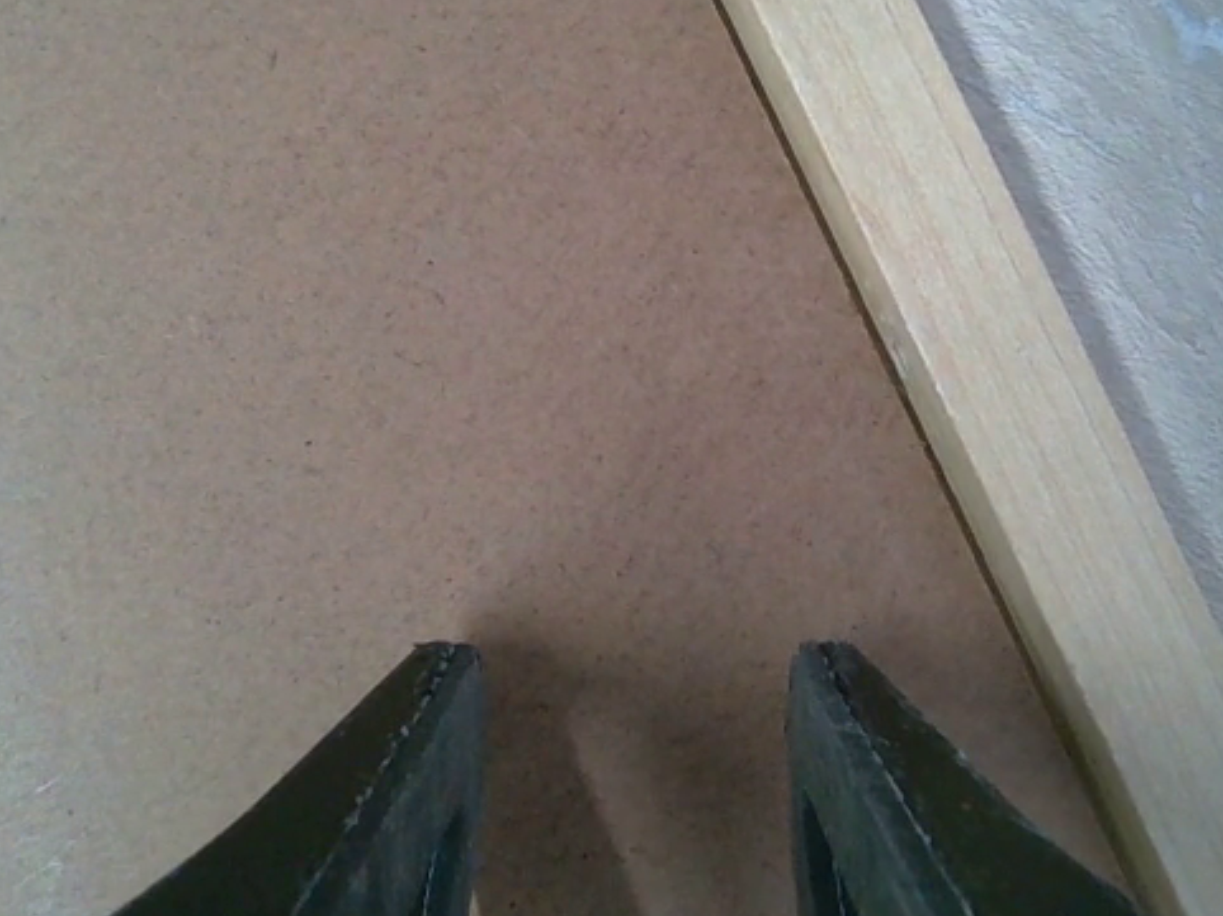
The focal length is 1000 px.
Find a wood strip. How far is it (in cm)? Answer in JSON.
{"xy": [1132, 663], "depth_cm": 10.3}
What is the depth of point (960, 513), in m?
0.110
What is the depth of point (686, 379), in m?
0.110
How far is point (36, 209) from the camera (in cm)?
10.5
